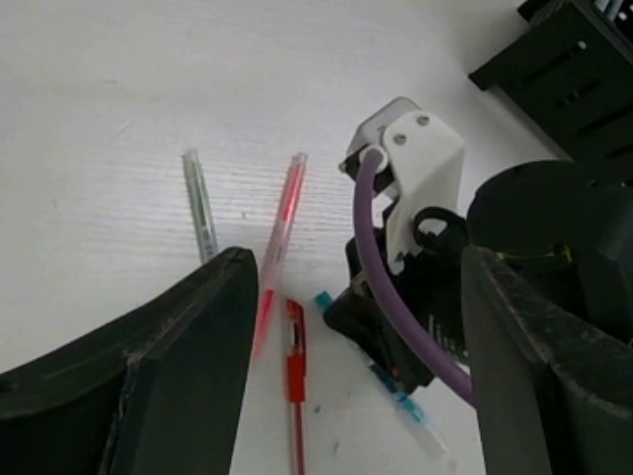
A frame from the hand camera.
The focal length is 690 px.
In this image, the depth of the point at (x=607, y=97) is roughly 48.8 cm.
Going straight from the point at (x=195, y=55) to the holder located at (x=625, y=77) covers 30.5 cm.
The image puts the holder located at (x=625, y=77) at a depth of 46.5 cm.
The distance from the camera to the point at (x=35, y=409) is 6.7 cm.
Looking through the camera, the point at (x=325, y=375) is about 46.4 cm away.
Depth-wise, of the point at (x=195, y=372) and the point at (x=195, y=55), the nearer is the point at (x=195, y=372).
